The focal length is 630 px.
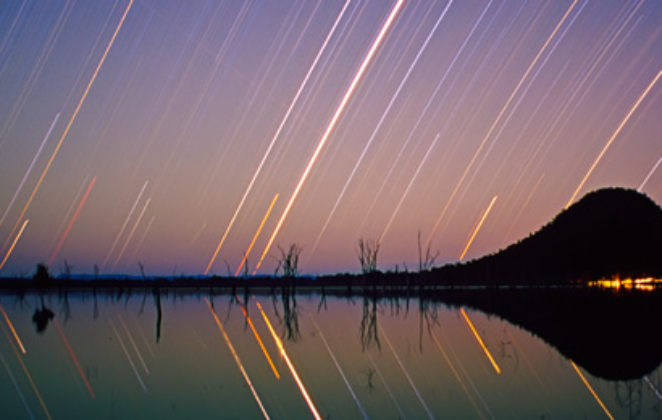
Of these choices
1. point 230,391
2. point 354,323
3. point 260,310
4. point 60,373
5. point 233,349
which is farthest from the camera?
point 260,310

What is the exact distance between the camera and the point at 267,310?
51.1 m

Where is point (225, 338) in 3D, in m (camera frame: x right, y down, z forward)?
(-4.58, 5.66, 27.90)

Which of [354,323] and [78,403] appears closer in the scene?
[78,403]

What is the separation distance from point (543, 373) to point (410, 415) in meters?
5.57

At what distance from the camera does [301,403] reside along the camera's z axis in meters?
13.8

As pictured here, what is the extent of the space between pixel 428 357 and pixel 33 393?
11.2 meters

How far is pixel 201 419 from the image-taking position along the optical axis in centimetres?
1246

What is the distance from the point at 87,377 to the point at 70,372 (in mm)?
1403

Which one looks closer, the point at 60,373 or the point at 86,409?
the point at 86,409

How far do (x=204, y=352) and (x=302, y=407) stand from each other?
34.0 feet

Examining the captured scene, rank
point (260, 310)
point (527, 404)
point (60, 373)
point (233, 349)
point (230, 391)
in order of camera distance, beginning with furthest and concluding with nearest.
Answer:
point (260, 310), point (233, 349), point (60, 373), point (230, 391), point (527, 404)

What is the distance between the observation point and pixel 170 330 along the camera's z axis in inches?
1266

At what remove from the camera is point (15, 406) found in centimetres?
1462

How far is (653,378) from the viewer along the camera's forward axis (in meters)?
14.4

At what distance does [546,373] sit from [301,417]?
23.6 ft

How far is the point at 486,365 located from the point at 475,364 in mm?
504

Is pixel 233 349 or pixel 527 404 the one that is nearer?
pixel 527 404

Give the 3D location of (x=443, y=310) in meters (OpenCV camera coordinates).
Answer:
(8.21, 7.42, 45.17)

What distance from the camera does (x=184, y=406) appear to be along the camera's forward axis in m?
13.7

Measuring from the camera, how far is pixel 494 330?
2819 cm

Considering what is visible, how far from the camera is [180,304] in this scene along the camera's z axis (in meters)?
64.7

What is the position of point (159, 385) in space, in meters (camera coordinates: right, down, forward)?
(-4.37, 4.51, 16.44)
